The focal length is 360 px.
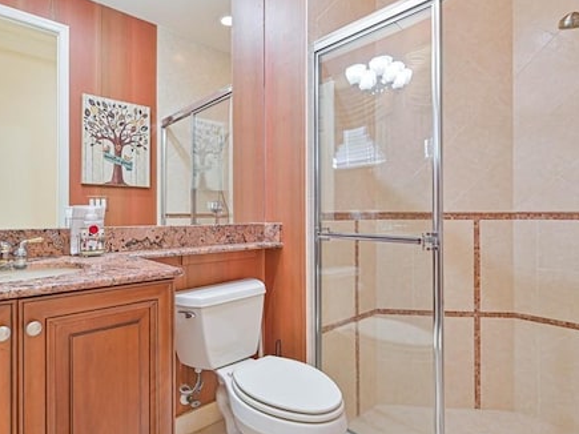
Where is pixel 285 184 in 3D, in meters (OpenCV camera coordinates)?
(-0.03, -0.16, 1.80)

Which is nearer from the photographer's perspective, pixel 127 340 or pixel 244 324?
pixel 127 340

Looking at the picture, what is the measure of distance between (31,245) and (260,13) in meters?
1.58

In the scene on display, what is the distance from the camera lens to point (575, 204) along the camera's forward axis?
75.7 inches

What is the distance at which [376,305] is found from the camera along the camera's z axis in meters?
1.77

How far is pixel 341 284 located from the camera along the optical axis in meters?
1.78

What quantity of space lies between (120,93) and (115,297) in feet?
3.09

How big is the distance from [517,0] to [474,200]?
3.57 feet

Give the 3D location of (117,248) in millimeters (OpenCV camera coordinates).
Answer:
(-673, 122, 1321)

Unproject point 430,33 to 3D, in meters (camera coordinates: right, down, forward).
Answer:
(0.53, -0.71, 1.47)

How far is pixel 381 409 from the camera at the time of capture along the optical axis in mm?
1718

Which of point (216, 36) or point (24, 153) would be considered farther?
point (216, 36)

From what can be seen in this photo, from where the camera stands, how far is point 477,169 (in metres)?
2.06

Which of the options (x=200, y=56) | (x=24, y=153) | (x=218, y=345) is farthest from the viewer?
(x=200, y=56)

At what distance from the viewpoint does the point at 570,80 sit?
1931mm

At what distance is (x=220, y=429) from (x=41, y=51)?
1.81 meters

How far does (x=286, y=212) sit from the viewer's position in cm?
180

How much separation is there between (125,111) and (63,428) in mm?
1143

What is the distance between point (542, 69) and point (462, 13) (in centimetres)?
49

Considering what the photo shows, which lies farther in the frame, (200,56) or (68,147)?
(200,56)

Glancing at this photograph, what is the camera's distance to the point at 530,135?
2040mm

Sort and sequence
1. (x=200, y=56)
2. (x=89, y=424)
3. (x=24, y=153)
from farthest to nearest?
(x=200, y=56), (x=24, y=153), (x=89, y=424)

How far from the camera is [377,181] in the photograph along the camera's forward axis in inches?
69.5
